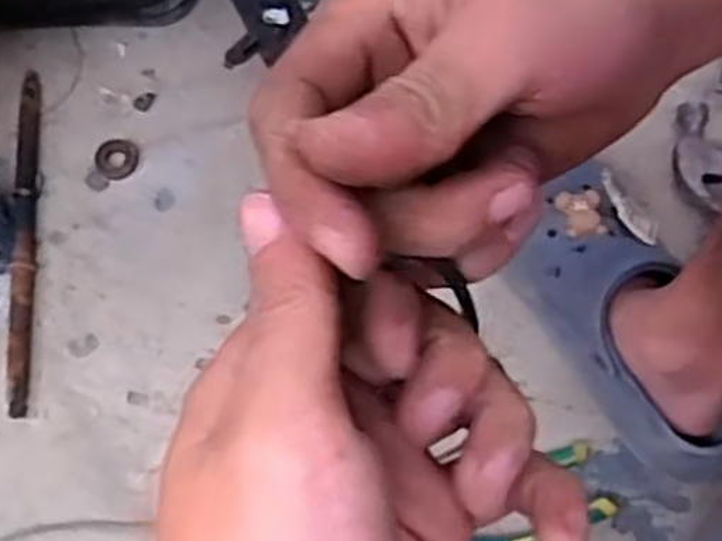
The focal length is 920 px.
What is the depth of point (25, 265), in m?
0.710
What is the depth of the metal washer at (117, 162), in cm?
74.7
